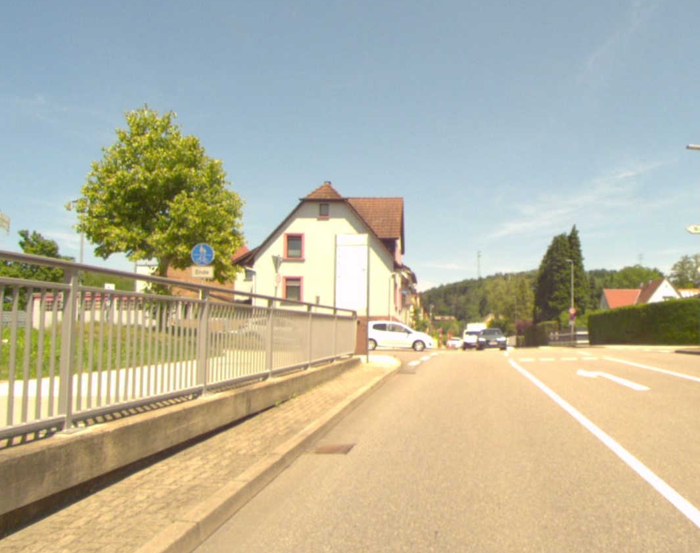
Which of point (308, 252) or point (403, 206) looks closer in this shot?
point (308, 252)

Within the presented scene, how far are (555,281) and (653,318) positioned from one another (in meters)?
34.6

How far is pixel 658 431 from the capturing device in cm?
721

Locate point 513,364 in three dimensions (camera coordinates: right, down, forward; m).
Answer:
(5.54, 2.93, 19.14)

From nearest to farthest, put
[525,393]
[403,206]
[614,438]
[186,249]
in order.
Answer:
[614,438]
[525,393]
[186,249]
[403,206]

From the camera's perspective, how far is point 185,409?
7.11 m

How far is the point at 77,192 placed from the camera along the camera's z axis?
21.7 metres

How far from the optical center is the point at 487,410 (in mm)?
9704

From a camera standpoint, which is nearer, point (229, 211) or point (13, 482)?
point (13, 482)

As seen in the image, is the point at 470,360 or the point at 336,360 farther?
the point at 470,360

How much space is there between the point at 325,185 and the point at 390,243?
5.67 m

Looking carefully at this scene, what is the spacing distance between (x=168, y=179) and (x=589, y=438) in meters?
17.9

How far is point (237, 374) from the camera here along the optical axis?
330 inches

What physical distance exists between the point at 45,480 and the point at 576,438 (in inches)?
223

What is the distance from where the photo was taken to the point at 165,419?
21.8 feet

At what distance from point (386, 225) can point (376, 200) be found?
3.23m

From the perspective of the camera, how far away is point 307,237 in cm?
4035

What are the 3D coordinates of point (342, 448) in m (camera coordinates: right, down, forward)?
(-0.05, 2.20, 7.66)

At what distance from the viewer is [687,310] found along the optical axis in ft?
112

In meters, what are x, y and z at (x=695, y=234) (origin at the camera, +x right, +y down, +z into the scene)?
(13.69, -1.70, 21.74)

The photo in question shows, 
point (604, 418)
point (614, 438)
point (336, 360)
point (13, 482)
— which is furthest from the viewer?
point (336, 360)

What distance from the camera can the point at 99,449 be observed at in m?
5.13

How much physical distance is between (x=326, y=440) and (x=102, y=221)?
17.5m
